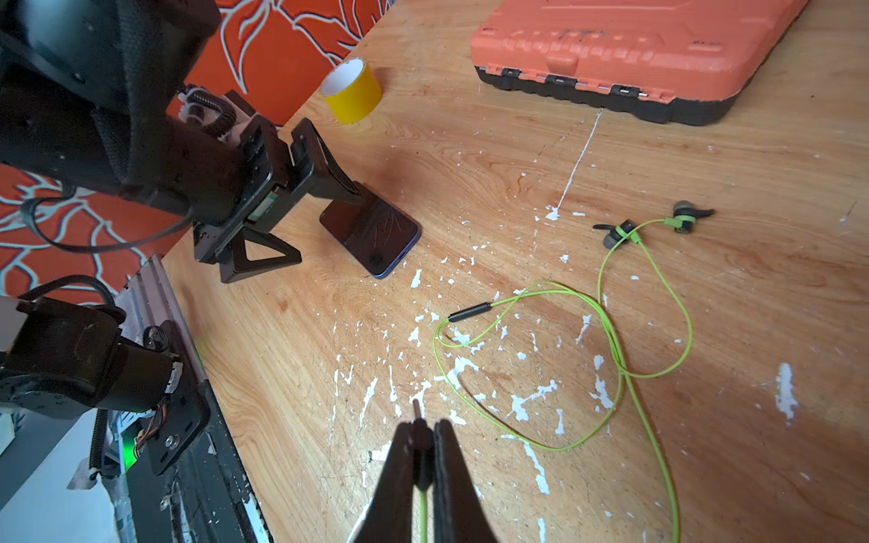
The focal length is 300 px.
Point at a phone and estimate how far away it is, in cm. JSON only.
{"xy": [372, 229], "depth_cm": 36.1}
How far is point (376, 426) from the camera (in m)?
0.256
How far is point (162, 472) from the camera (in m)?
0.321
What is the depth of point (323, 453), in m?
0.263
